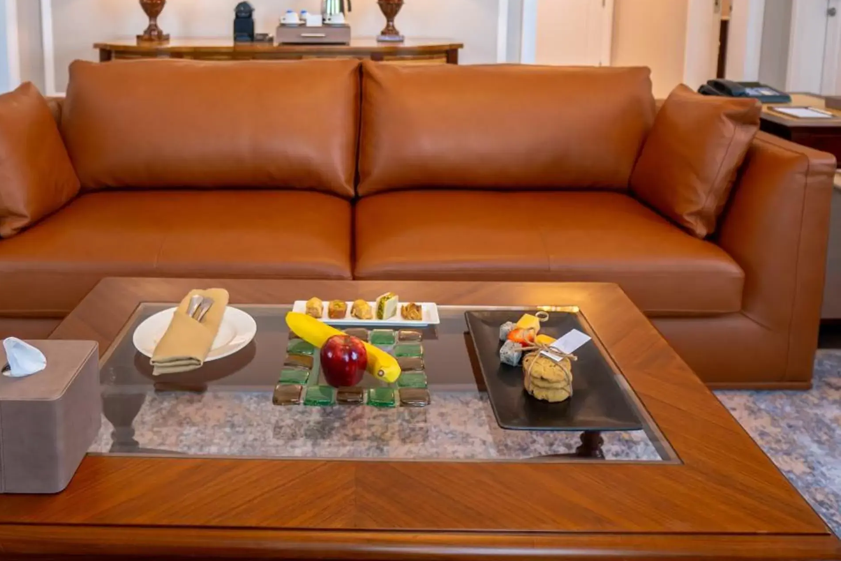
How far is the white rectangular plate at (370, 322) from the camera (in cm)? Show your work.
Edges: (292, 310), (438, 310)
Actual size parallel to the image plane: about 27.2 cm
Size in pixels = 438 - 292 = 146 px
Focal length: about 1020 px
Distance from the camera = focal length * actual size / size in pixels = 1020 * 27.2 / 146 = 190.0 cm
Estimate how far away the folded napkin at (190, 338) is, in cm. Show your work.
Edges: (215, 288), (169, 373)
Actual size parallel to the image plane: about 16.0 cm
Size in pixels = sqrt((215 - 169)^2 + (373 - 288)^2) = 97 px
Distance from the camera = focal length * actual size / size in pixels = 1020 * 16.0 / 97 = 168.2 cm
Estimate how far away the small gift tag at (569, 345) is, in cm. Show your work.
Edges: (550, 358), (584, 333)
Actual size parallel to the image plane: about 7.4 cm
Size in pixels = sqrt((584 - 550)^2 + (358 - 333)^2) = 42 px
Distance from the camera = focal length * actual size / size in pixels = 1020 * 7.4 / 42 = 179.7 cm
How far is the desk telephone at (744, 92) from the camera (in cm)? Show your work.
Edges: (700, 85), (790, 97)
Actual size parallel to the image plane: about 31.3 cm
Size in pixels = sqrt((790 - 700)^2 + (97 - 85)^2) = 91 px
Distance from the camera = focal length * actual size / size in pixels = 1020 * 31.3 / 91 = 350.8 cm
